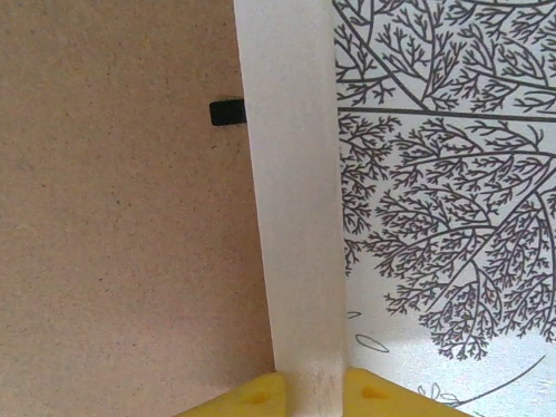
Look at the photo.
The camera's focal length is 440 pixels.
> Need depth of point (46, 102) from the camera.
9.3 cm
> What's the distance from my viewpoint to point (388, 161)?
9.0 cm
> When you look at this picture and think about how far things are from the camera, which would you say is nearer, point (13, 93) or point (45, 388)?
point (13, 93)
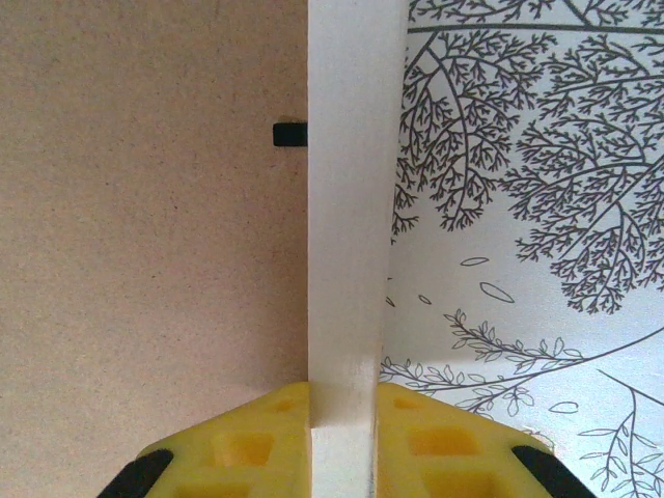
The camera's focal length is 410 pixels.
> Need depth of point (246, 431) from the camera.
7.0 cm
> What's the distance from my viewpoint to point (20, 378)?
11.7 cm
